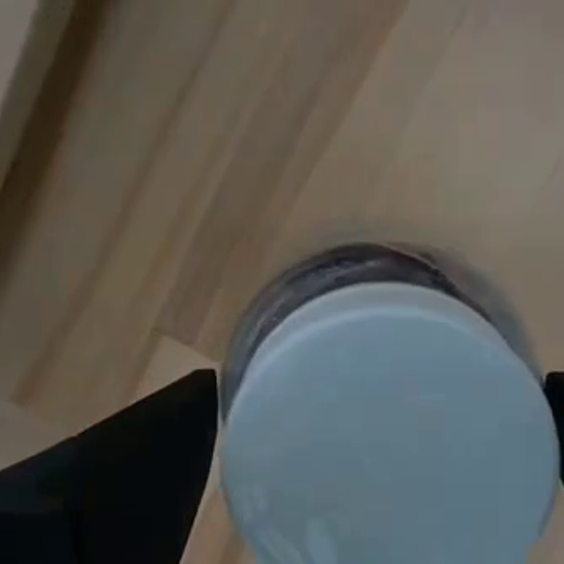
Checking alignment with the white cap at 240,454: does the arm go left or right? left
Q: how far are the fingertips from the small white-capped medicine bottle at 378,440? about 1.1in
